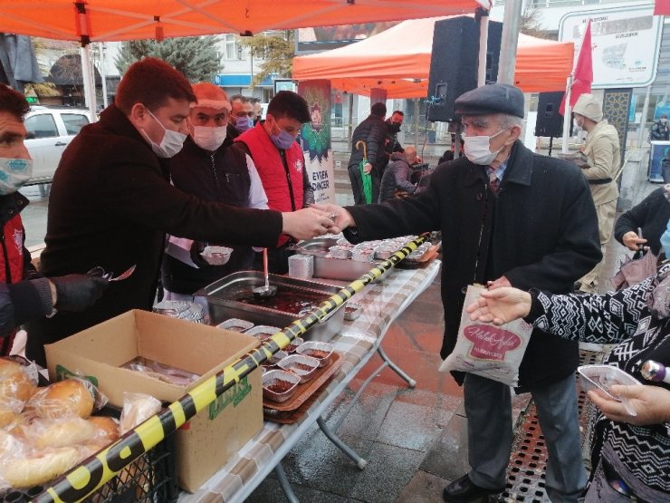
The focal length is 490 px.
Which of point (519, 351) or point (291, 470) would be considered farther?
point (291, 470)

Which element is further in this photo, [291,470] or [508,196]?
[291,470]

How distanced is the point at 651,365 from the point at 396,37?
6.68 m

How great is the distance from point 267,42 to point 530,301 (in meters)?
22.0

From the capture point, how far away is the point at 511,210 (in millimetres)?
2283

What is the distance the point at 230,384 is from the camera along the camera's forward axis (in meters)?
1.29

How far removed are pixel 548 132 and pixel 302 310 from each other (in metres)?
9.25

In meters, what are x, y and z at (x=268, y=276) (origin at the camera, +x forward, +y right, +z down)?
(2.70, -0.36, 0.14)

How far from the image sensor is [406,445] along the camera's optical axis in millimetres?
3240

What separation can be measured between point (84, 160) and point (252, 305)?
925 millimetres

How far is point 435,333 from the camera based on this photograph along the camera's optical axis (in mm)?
4895

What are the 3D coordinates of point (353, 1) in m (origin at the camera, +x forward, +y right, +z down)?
(3.60, 0.14, -1.82)

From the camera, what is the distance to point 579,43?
892cm

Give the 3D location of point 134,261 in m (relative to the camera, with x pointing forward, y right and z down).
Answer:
(2.11, -0.85, 0.04)

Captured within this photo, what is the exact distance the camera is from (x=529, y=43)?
23.3ft

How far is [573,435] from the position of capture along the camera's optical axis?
242 centimetres

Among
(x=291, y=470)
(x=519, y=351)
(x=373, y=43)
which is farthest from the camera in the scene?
(x=373, y=43)

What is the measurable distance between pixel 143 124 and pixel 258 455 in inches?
56.1

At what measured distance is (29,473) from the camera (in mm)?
1058

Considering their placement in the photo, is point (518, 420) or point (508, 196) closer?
point (508, 196)

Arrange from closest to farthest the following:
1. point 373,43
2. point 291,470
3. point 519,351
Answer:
point 519,351 < point 291,470 < point 373,43

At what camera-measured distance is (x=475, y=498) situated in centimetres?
269

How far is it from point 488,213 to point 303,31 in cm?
1527
